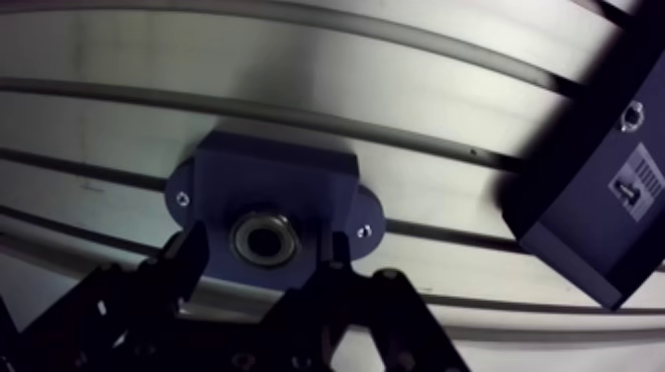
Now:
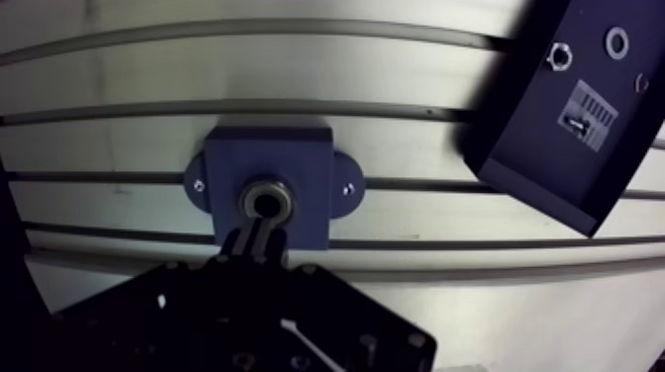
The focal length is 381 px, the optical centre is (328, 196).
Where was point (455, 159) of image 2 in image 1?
[492, 212]
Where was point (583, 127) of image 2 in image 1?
[634, 195]
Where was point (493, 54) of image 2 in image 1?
[556, 98]
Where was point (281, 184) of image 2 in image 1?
[285, 219]
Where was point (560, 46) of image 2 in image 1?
[634, 105]
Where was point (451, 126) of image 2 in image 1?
[494, 173]
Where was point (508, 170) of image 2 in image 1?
[551, 237]
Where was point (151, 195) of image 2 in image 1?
[125, 198]
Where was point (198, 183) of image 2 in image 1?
[181, 196]
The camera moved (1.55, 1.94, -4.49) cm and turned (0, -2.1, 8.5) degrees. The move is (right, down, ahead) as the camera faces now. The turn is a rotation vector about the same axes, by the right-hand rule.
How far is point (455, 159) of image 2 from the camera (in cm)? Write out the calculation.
Same point in image 1: (492, 212)
Lens distortion: too large to triangulate
Depth ≈ 24.3 cm
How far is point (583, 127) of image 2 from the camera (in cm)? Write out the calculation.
Same point in image 1: (634, 195)
Lens distortion: too large to triangulate
Depth ≈ 21.6 cm
